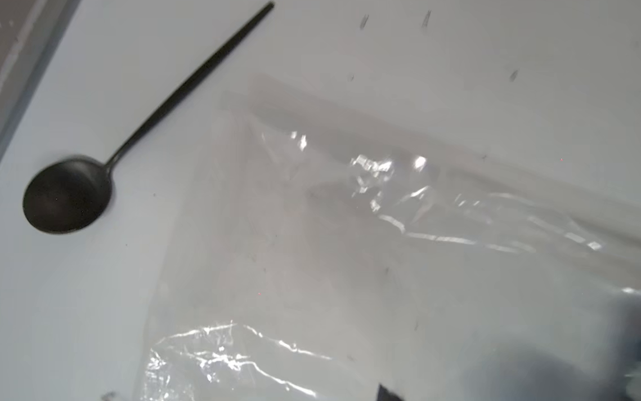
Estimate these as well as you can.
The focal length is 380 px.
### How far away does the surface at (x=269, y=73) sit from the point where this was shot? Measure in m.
0.256 m.

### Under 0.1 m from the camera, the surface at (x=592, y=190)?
No.

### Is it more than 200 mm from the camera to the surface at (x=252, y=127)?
Yes.

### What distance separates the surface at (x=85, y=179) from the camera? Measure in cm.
23.2 cm.

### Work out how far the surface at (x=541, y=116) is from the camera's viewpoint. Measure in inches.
10.0 in.

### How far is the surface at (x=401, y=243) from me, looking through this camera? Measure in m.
0.239 m.

